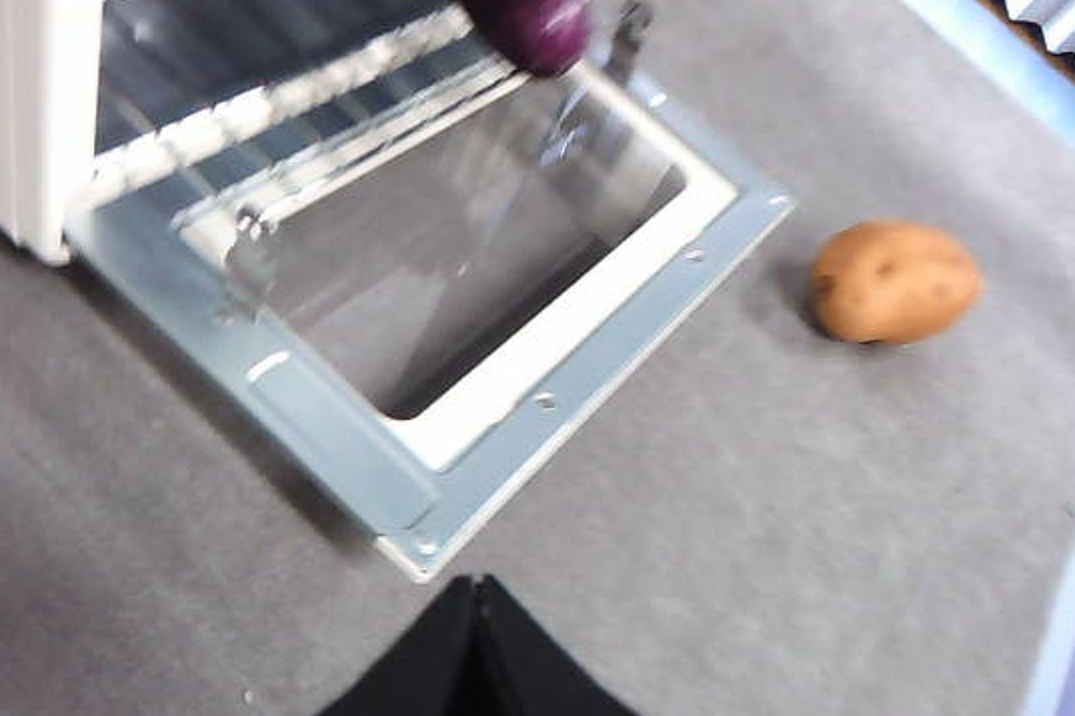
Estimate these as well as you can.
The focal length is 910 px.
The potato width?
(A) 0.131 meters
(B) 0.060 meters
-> B
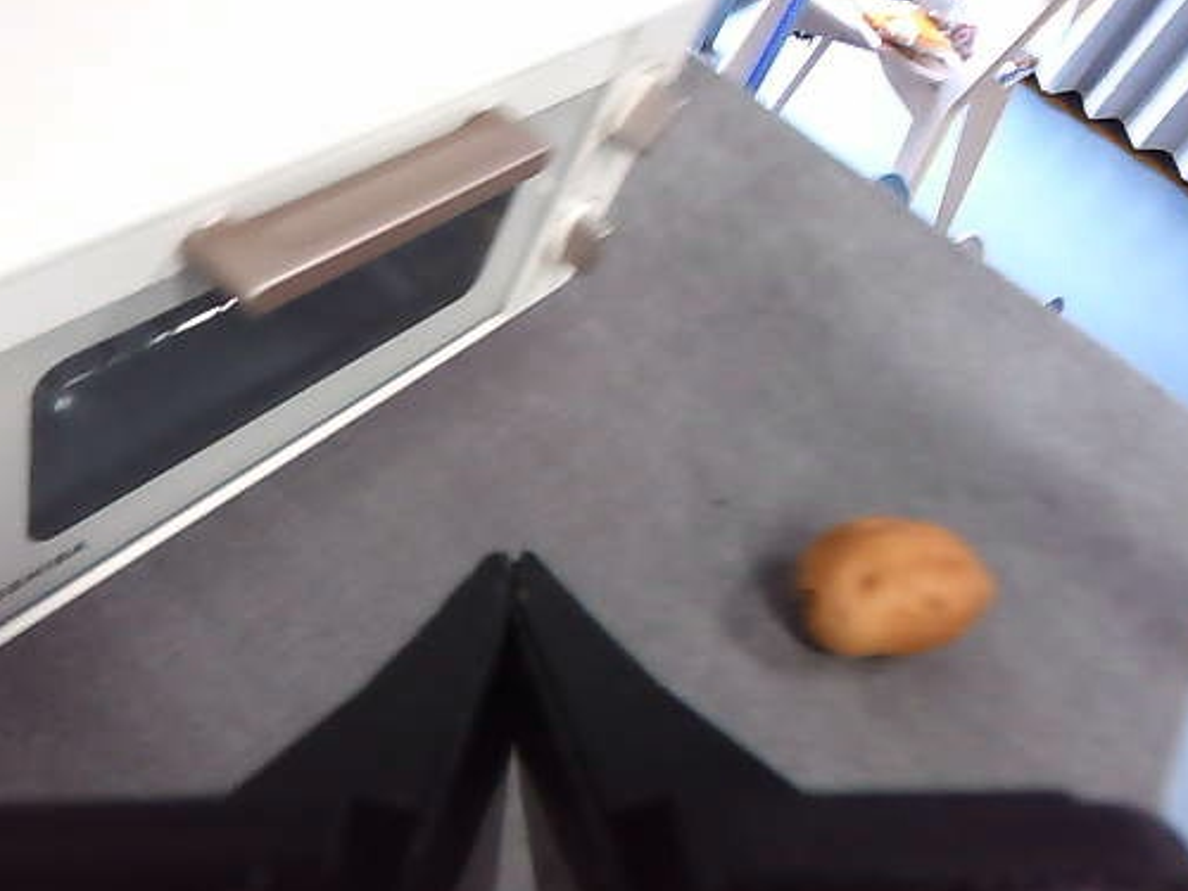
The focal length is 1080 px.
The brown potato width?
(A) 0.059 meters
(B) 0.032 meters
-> A
